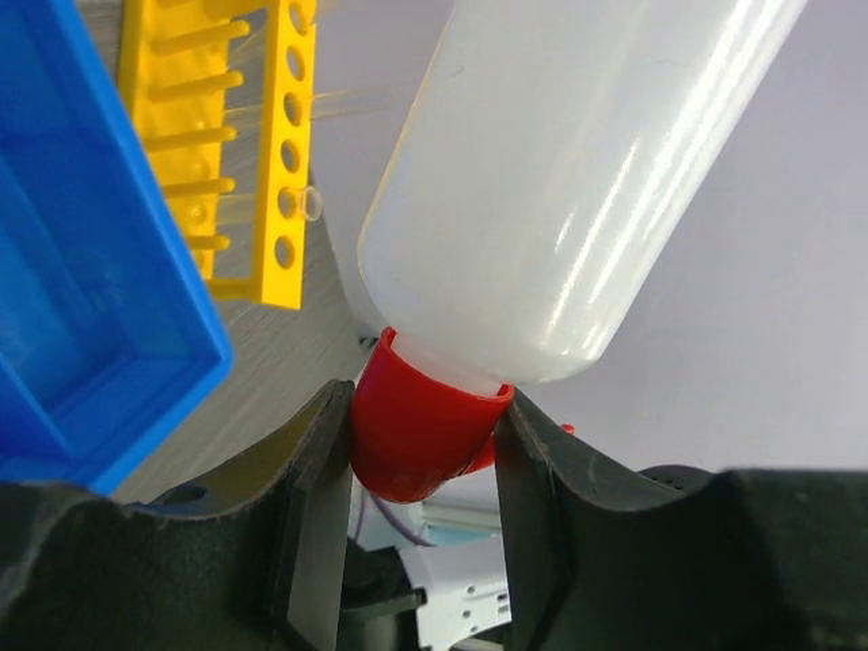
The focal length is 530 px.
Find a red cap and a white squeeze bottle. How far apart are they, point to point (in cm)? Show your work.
Red cap: pixel (423, 430), depth: about 11.4 cm
White squeeze bottle: pixel (567, 128), depth: about 8.5 cm
Difference in the image plane: about 5.9 cm
Depth difference = 11.4 - 8.5 = 2.9 cm
Total distance = sqrt(difference in the image plane^2 + depth difference^2) = sqrt(5.9^2 + 2.9^2) = 6.6 cm
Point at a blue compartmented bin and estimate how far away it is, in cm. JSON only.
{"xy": [115, 345], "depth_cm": 31.7}
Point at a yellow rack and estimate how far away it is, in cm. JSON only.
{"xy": [176, 77], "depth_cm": 34.5}
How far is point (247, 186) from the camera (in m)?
0.44
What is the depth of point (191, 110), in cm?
35.8
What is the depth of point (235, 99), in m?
0.42
